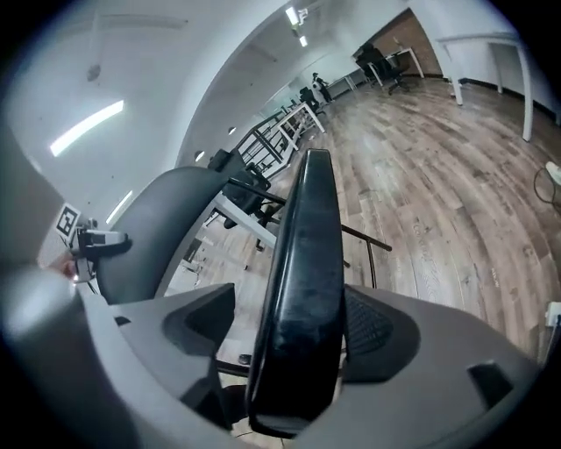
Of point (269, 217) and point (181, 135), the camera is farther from point (181, 135).
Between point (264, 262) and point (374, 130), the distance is 6.7 ft.
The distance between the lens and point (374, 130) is 4.2 ft.
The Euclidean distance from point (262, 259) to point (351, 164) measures 4.4 ft.
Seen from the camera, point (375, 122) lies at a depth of 4.4 ft.
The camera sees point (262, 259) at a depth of 4.3 ft.
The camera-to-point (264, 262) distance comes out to 4.1 ft.
